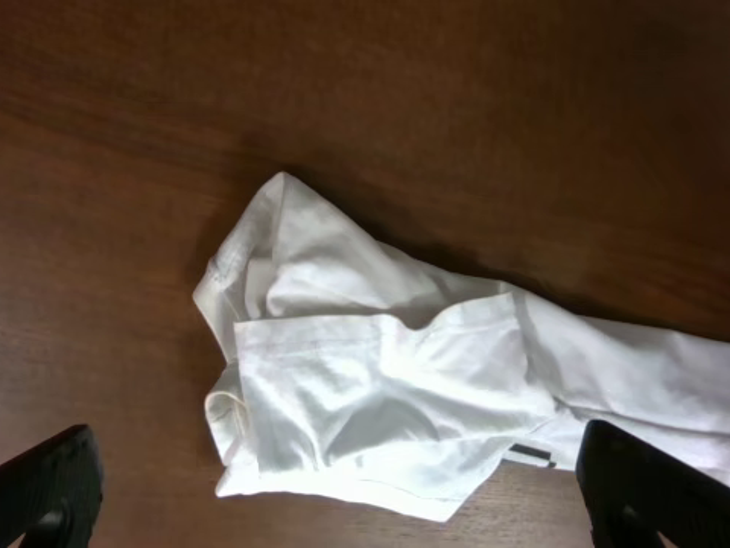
- Does reaching the garment at (373, 398) mean moving the hand left or right?
- Right
- would 30 cm of forward travel leave the gripper short of the garment at (373, 398)
(yes/no)
- No
